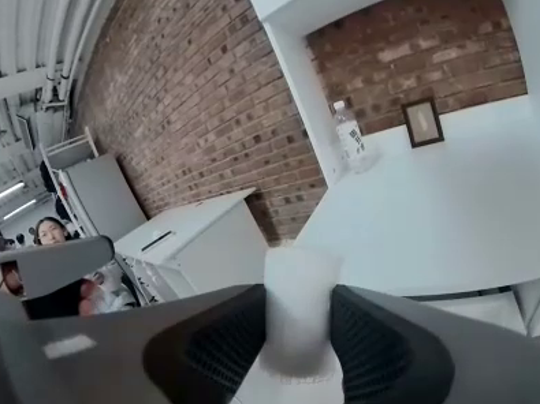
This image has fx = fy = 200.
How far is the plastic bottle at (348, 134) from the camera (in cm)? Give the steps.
Physical size: about 21.2 cm
Opposite edges: (336, 103), (362, 169)
Size in the image = sqrt((362 - 336)^2 + (169 - 103)^2) = 71 px
Depth = focal length * physical size / size in the image = 200 * 21.2 / 71 = 59.7 cm
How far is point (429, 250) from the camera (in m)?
0.250
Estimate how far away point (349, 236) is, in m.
0.352
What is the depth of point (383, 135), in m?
0.687
